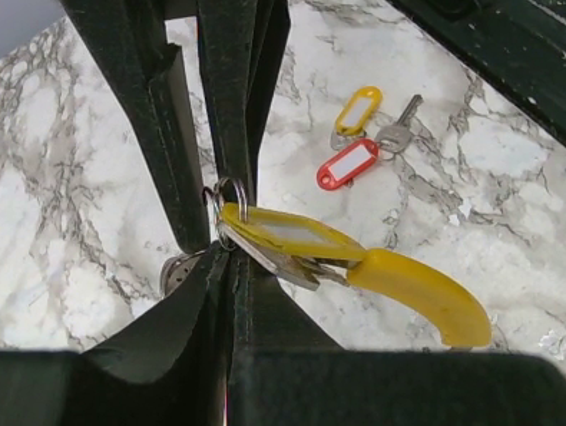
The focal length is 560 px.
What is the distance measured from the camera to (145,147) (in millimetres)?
136

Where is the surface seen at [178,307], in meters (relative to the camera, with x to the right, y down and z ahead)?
(-0.018, 0.016, 0.097)

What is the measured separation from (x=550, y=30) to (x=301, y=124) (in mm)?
192

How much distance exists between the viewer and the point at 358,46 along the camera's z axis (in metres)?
0.46

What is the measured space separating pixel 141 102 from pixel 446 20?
1.217 ft

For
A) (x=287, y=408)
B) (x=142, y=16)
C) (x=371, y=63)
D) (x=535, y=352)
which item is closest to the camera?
(x=287, y=408)

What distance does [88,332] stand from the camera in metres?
0.41

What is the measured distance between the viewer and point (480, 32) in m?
0.42

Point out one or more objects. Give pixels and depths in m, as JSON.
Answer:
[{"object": "curved yellow segment", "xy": [429, 296], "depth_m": 0.170}]

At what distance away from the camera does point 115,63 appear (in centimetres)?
12.5

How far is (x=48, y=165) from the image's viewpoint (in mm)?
516

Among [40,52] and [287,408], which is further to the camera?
[40,52]

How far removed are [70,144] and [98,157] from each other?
43 mm

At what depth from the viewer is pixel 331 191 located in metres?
0.40

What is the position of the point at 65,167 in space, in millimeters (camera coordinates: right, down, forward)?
(-201, -42, 507)

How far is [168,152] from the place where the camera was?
136mm

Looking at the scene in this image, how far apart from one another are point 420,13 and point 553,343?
27.3 cm

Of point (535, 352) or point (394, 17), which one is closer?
point (535, 352)
